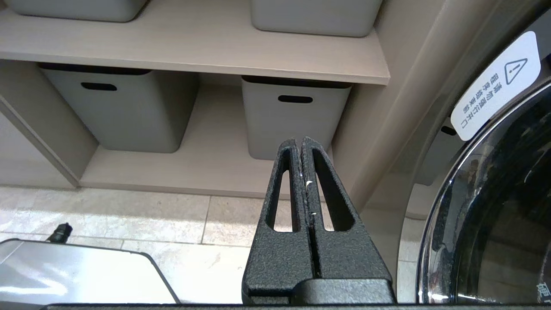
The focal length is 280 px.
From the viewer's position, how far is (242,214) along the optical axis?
2.683ft

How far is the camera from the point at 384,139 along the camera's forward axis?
557 mm

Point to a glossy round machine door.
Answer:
[486, 206]

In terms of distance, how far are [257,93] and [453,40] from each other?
1.328 ft

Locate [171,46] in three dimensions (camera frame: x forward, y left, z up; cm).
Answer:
(51.5, 20.0, 20.7)

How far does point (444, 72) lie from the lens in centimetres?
41.5

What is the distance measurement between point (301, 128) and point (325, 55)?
258mm

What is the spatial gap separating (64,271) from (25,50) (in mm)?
389

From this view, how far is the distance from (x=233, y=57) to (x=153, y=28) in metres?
0.185

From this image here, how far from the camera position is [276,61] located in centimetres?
51.5

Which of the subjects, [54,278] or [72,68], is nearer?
[54,278]

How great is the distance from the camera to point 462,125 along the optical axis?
269 mm

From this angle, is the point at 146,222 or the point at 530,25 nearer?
the point at 530,25

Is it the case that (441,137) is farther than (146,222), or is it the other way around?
(146,222)

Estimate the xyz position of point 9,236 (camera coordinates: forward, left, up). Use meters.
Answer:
(0.731, 0.722, -0.215)

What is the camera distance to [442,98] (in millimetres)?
381

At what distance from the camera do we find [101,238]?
741 mm

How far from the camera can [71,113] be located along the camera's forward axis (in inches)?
29.74
